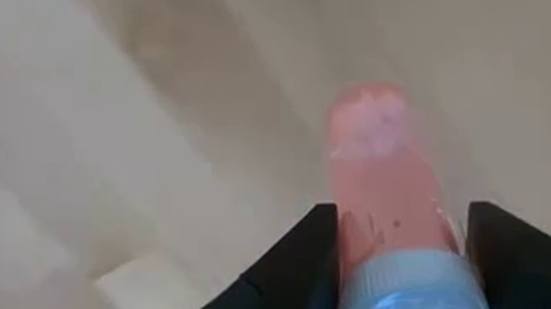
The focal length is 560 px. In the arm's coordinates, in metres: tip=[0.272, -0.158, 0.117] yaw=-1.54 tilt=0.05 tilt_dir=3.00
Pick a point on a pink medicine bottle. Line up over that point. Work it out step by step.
Pink medicine bottle: pixel (380, 177)
Where the gripper would land: (400, 234)
Error right in the image ≈ -0.004 m
Error up in the image ≈ 0.009 m
Image right, in the arm's axes = (cos(yaw), sin(yaw)) = (cos(-1.54), sin(-1.54)) = (0.031, -1.000)
Image up, in the arm's axes = (-sin(yaw), cos(yaw)) = (1.000, 0.031)
Move = error right × image right + error up × image up = -0.004 × (0.031, -1.000) + 0.009 × (1.000, 0.031) = (0.009, 0.004) m
New position = tip + move = (0.272, -0.158) + (0.009, 0.004) = (0.281, -0.154) m
Length of the move = √(0.009² + 0.004²) = 0.010 m
Already lined up (within 0.02 m)? 0.010 < 0.02, so yes
